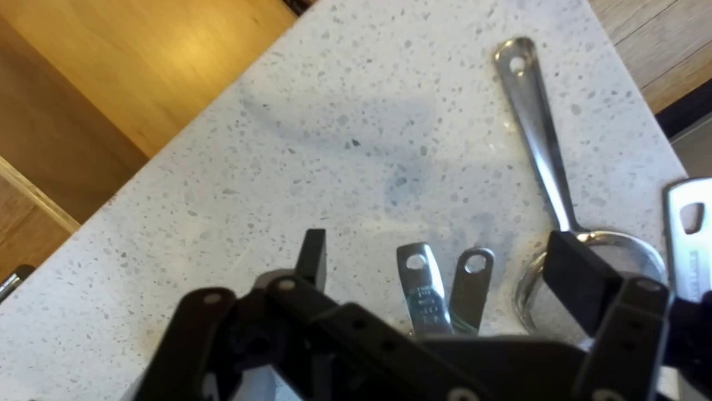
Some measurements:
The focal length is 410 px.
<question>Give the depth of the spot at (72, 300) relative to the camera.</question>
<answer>9.4in</answer>
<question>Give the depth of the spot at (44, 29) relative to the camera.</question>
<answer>13.0in</answer>
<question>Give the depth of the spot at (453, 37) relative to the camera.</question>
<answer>6.9in</answer>
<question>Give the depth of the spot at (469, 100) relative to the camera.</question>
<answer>7.3in</answer>
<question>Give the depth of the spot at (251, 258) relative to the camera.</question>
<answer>8.7in</answer>
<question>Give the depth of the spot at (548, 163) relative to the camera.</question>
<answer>7.5in</answer>
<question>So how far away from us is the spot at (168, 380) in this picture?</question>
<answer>3.2in</answer>
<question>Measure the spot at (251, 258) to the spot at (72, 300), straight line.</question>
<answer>4.5in</answer>
